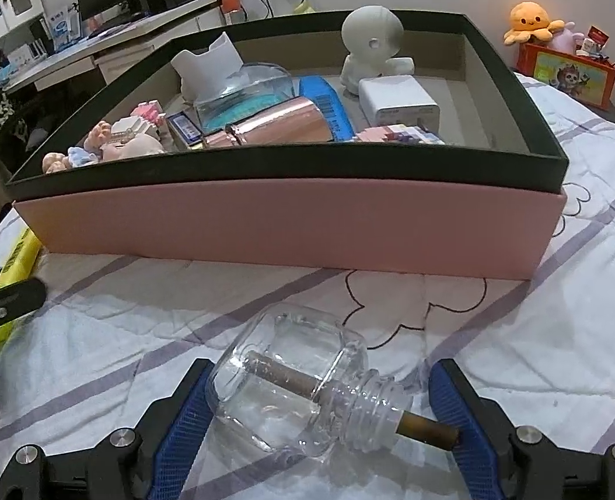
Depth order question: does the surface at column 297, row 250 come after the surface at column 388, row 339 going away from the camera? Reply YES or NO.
YES.
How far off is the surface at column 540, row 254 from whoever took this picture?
Around 11.6 centimeters.
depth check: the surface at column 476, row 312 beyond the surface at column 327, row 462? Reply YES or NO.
YES.
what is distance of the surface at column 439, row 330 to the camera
Around 12.1 centimeters.
